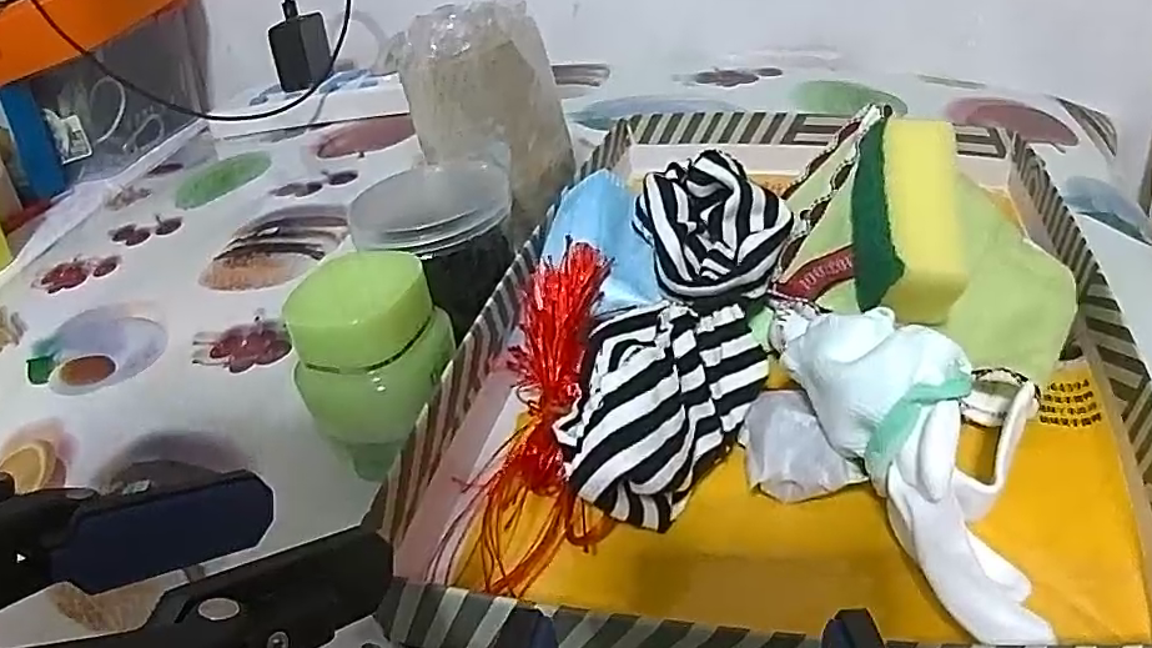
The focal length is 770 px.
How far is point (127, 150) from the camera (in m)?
0.602
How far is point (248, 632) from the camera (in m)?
0.103
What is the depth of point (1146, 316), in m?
0.309
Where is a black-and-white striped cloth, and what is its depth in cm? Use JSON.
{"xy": [669, 385], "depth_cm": 23.0}
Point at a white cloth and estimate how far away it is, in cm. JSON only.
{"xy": [863, 373], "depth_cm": 20.0}
